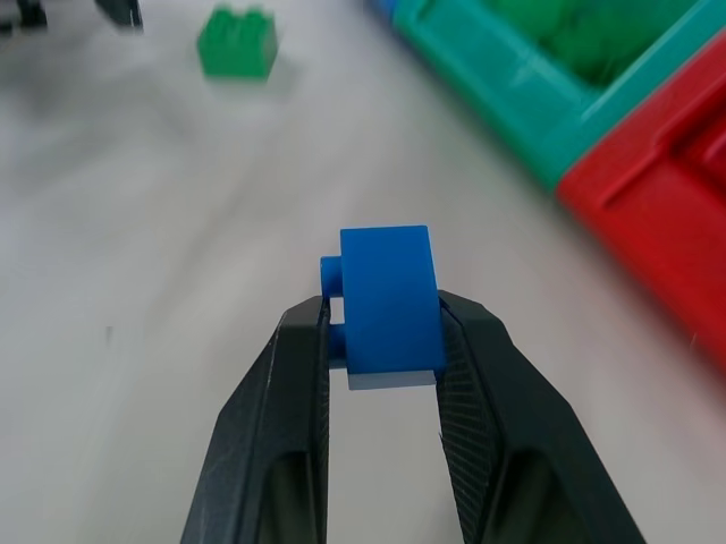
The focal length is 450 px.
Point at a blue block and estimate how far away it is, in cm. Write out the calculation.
Position in the image: (381, 272)
Endpoints: (344, 305), (436, 296)
Span in pixels = √((436 − 344)² + (305 − 296)²) = 92 px
True span ≈ 1.8 cm
Distance from the camera = focal length × true span ÷ span in pixels = 450 × 1.8 ÷ 92 = 8.8 cm
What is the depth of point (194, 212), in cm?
19.0
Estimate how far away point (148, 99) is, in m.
0.23
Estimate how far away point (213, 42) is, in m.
0.21
